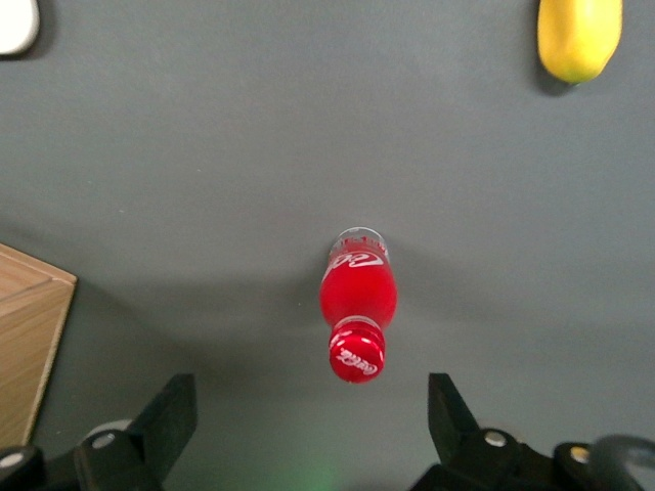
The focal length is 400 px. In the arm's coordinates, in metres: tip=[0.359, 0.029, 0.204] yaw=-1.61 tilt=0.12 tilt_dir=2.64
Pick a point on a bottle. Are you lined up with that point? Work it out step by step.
Bottle: at (357, 303)
Going straight down, the gripper lands at: (322, 310)
Error right in the image ≈ 0.020 m
Error up in the image ≈ 0.008 m
Image right, in the arm's axes = (cos(yaw), sin(yaw)) = (cos(-1.61), sin(-1.61)) = (-0.039, -0.999)
Image up, in the arm's axes = (-sin(yaw), cos(yaw)) = (0.999, -0.039)
Move = error right × image right + error up × image up = 0.020 × (-0.039, -0.999) + 0.008 × (0.999, -0.039) = (0.007, -0.020) m
Target = tip + move = (0.359, 0.029) + (0.007, -0.020) = (0.366, 0.009) m
Distance to move = √(0.007² + (-0.020)²) = 0.021 m
Lined up (within 0.02 m)? 0.021 ≥ 0.02, so no
